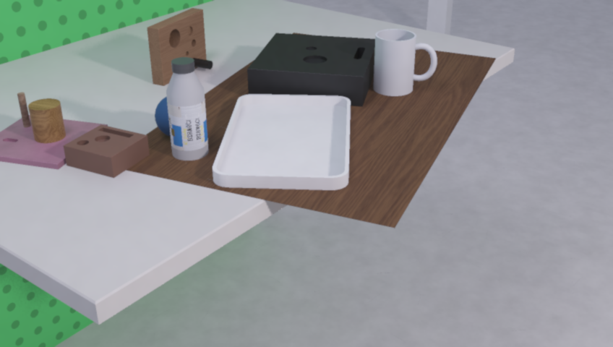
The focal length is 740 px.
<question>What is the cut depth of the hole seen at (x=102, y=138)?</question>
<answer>0.6 cm</answer>
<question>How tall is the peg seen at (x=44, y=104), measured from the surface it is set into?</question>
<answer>5.1 cm</answer>
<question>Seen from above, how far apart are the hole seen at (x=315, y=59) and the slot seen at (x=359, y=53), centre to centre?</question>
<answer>8.2 cm</answer>
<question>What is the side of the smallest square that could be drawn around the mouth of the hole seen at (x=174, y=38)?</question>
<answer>3.2 cm</answer>
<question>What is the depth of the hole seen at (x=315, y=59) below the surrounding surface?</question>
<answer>0.5 cm</answer>
